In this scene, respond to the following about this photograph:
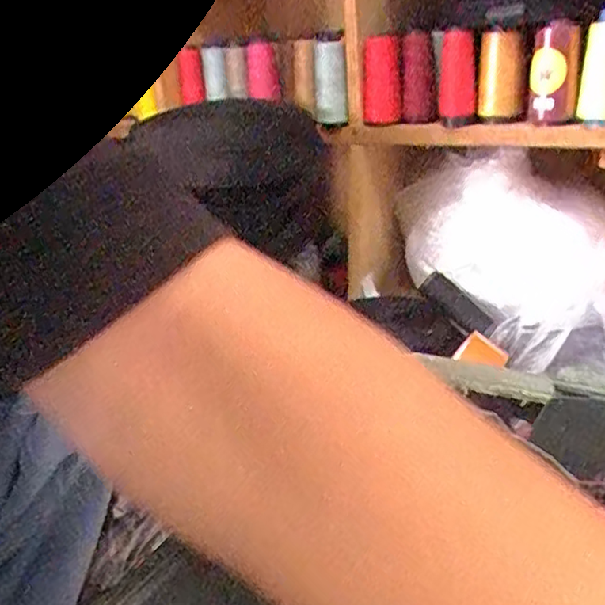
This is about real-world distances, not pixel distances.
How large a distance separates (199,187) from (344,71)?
12.79 inches

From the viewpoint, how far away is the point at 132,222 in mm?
1043

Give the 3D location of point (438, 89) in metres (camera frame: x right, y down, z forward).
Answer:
(0.167, -0.262, 0.755)

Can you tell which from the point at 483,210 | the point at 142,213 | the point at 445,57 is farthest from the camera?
the point at 142,213

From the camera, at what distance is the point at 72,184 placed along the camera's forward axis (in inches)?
41.39

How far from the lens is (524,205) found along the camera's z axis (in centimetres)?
80.1

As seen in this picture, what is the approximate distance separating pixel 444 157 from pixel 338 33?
0.679 ft

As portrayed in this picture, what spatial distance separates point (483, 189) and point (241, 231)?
38.3cm

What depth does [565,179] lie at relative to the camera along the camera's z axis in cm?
74.5

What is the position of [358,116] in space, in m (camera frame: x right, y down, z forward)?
(0.074, -0.245, 0.809)

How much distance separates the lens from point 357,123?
2.670ft

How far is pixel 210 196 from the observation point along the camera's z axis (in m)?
0.99

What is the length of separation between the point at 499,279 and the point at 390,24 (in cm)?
36.6

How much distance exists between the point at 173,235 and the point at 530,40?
61.6cm

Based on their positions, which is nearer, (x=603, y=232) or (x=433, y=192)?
(x=603, y=232)

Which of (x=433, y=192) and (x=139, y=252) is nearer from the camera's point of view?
(x=433, y=192)

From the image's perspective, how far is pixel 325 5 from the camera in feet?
2.56

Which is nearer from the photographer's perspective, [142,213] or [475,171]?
[475,171]

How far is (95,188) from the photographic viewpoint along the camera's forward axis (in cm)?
104.9

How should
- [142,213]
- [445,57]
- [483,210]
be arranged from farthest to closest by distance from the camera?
[142,213] > [483,210] > [445,57]

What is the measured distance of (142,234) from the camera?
104.6 centimetres

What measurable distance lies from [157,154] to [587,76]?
2.126ft

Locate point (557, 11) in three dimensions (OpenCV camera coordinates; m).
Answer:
(0.264, -0.301, 0.633)
